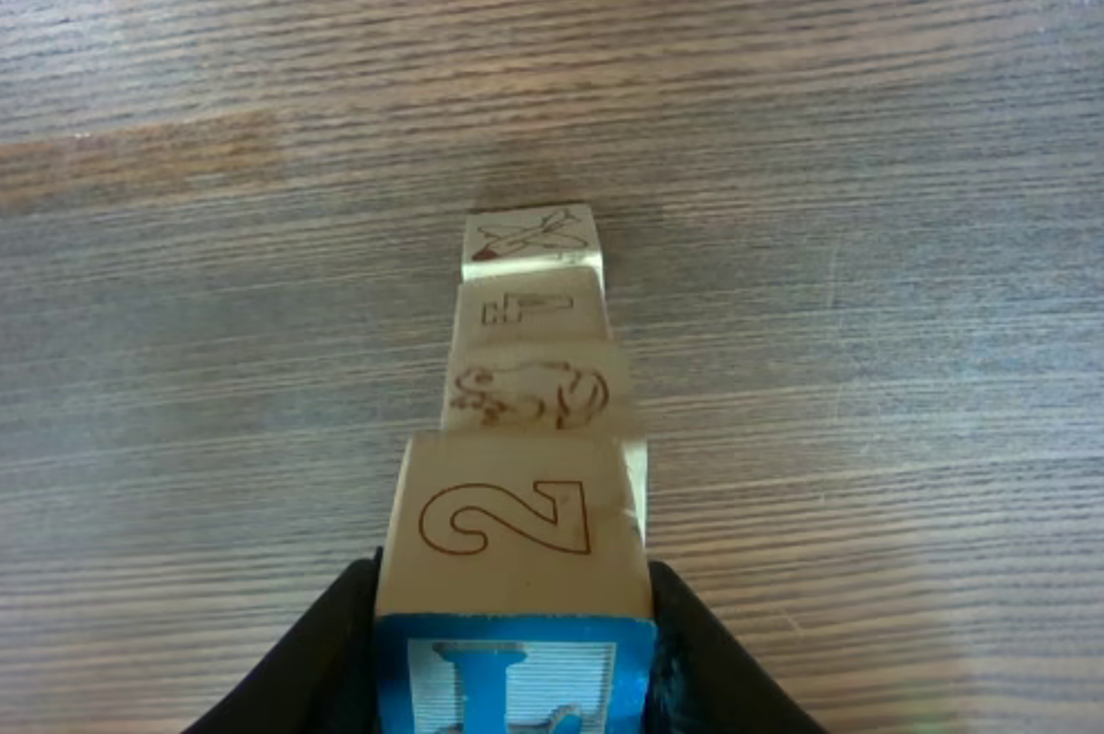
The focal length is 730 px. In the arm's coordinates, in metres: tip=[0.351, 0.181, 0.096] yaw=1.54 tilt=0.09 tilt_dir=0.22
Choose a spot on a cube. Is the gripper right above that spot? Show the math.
Cube: pixel (511, 596)
Where the gripper would land: (511, 595)
Error right in the picture: about 0.000 m
Error up in the picture: about 0.015 m
Picture right, in the arm's axes = (cos(yaw), sin(yaw)) = (cos(1.54), sin(1.54)) = (0.031, 1.000)
Picture up, in the arm's axes = (-sin(yaw), cos(yaw)) = (-1.000, 0.031)
Move = error right * picture right + error up * picture up = 0.000 * (0.031, 1.000) + 0.015 * (-1.000, 0.031) = (-0.015, 0.000) m
New position = tip + move = (0.351, 0.181) + (-0.015, 0.000) = (0.336, 0.181) m
Distance to move = sqrt((-0.015)^2 + 0.000^2) = 0.015 m
Lined up (within 0.02 m)? 0.015 < 0.02, so yes
